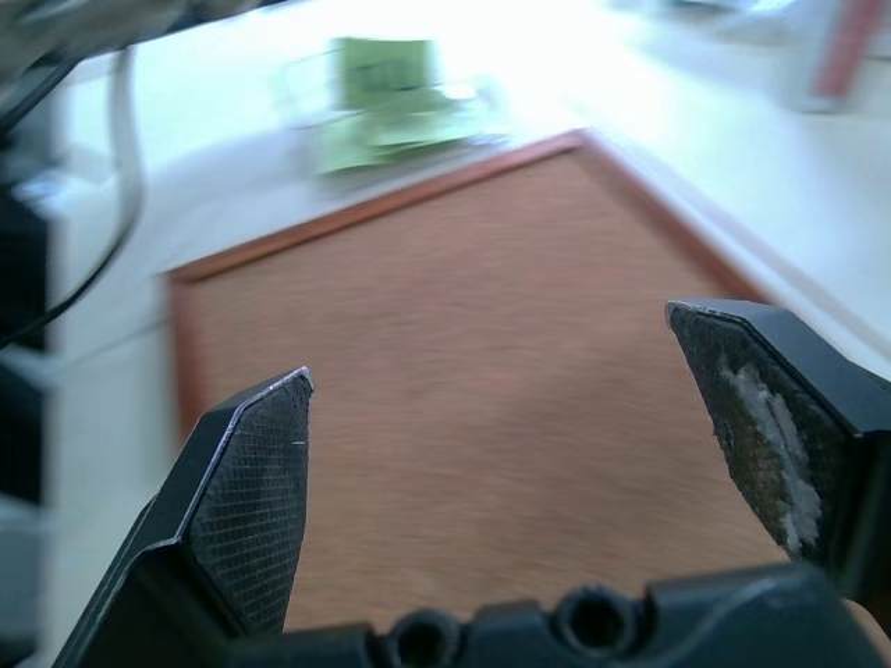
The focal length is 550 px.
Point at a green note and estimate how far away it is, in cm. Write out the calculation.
Position in the image: (382, 70)
Edge pixels: (339, 74), (431, 70)
Size in the image = √((431 − 339)² + (74 − 70)²) = 92 px
Real size ≈ 6.7 cm
Distance from the camera = focal length × real size ÷ size in the image = 550 × 6.7 ÷ 92 = 40.1 cm
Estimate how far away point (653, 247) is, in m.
0.311
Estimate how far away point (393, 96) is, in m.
0.413
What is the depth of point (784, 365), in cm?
6.8
